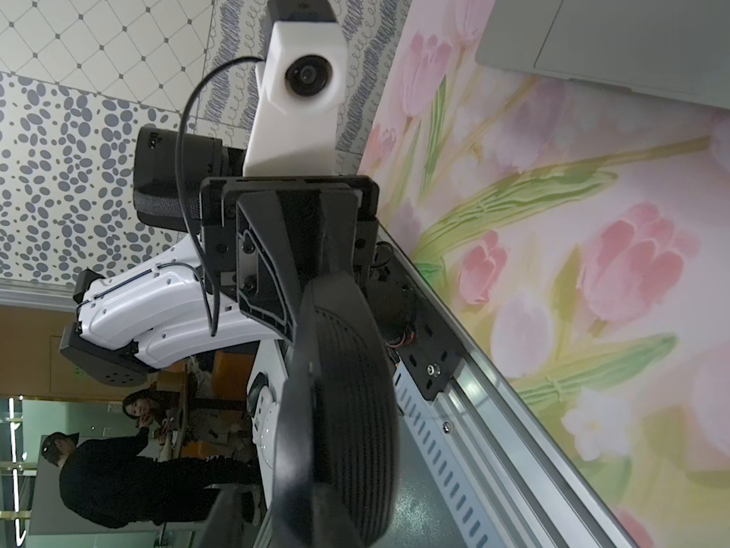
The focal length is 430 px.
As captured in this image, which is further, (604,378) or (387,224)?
(387,224)

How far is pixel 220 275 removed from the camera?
0.248 metres

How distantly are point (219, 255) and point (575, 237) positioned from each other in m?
0.264

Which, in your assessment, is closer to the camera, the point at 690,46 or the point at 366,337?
the point at 366,337

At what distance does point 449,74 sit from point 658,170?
0.265 meters

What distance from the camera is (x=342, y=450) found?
10.6 centimetres

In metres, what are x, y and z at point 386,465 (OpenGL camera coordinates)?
(0.004, -0.044, -0.110)

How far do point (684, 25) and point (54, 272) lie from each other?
0.815m

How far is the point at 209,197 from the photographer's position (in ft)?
0.743

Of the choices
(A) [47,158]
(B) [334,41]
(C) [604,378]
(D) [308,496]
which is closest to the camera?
(D) [308,496]

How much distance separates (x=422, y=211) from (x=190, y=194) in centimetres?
31.2

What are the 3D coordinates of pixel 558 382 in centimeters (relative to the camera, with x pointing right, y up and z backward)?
(13.7, -7.5, -36.1)

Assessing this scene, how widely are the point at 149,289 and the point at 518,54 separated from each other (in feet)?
1.292

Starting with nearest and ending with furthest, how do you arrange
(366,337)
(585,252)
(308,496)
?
1. (308,496)
2. (366,337)
3. (585,252)

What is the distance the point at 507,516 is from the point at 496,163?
11.09 inches

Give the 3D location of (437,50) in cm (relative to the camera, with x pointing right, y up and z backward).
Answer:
(8.0, 24.8, -53.9)

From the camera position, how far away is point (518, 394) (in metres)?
0.391

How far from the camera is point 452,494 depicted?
438 millimetres

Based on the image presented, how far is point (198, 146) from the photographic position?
287 mm

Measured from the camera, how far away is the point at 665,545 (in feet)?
0.956

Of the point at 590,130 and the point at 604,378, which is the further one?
the point at 590,130

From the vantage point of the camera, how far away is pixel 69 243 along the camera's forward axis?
2.103ft

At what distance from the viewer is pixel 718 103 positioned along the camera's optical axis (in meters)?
0.285
